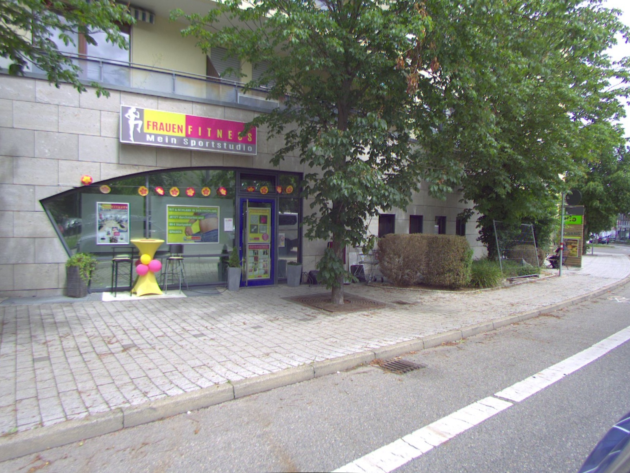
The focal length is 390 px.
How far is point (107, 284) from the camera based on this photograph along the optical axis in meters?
8.63

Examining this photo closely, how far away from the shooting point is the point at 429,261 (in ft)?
34.6

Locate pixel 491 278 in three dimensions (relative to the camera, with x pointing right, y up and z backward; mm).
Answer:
(5075, -1165, -11294)

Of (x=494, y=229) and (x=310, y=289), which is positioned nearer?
(x=310, y=289)

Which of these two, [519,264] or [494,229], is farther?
[519,264]

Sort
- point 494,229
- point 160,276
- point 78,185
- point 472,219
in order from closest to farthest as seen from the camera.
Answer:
point 78,185
point 160,276
point 494,229
point 472,219

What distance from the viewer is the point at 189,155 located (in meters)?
8.91

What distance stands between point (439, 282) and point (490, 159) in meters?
3.59

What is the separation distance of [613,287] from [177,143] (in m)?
13.0

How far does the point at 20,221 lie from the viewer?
7.61 metres

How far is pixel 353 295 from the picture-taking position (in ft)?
29.7

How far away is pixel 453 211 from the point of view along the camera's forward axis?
1489 cm

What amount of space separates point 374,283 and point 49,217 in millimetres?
7711

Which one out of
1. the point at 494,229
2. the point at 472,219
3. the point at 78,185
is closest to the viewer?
the point at 78,185

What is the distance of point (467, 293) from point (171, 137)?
797 cm

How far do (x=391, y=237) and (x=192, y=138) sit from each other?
5543mm

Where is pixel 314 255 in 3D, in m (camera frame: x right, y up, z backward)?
(-0.01, -0.49, -10.70)

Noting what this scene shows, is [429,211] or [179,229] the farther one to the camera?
[429,211]

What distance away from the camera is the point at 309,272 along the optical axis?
34.8ft

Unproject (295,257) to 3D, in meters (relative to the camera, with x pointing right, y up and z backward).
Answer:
(-0.53, -0.55, -10.71)

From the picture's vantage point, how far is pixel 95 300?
7.41m

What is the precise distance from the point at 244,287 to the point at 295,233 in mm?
2108

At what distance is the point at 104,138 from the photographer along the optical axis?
8.14 meters
